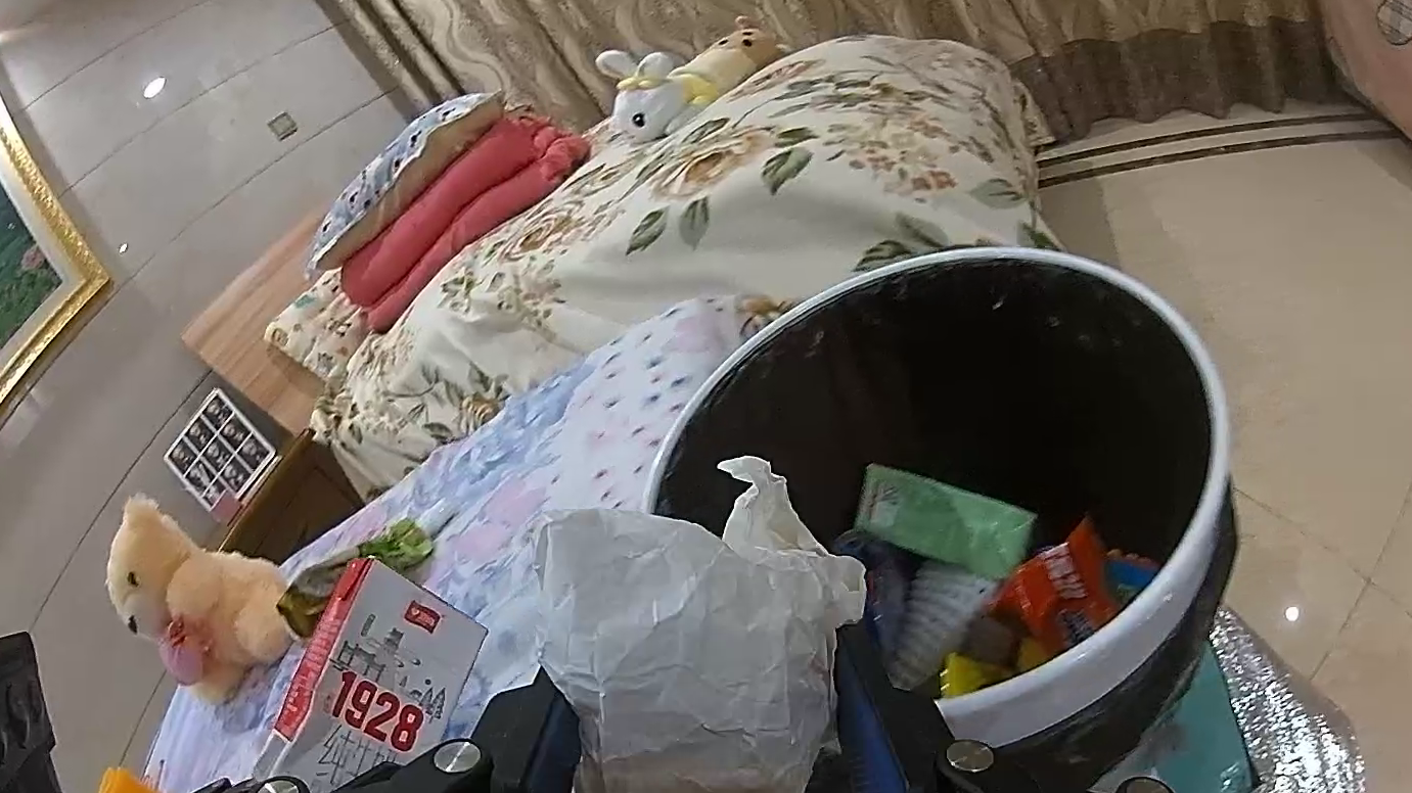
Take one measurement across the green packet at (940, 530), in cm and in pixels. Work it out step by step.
True span ~ 3.3 cm
Edges: (931, 559), (954, 488)
Span in the image = sqrt((954 - 931)**2 + (559 - 488)**2) = 75 px
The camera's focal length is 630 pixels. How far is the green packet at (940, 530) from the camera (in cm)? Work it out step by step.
Depth = focal length * true span / span in the image = 630 * 3.3 / 75 = 27.7 cm
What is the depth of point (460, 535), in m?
0.393
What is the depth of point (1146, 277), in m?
0.859
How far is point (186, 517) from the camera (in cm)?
123.5
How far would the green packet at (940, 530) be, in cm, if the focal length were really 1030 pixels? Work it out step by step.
Depth = focal length * true span / span in the image = 1030 * 3.3 / 75 = 45.3 cm
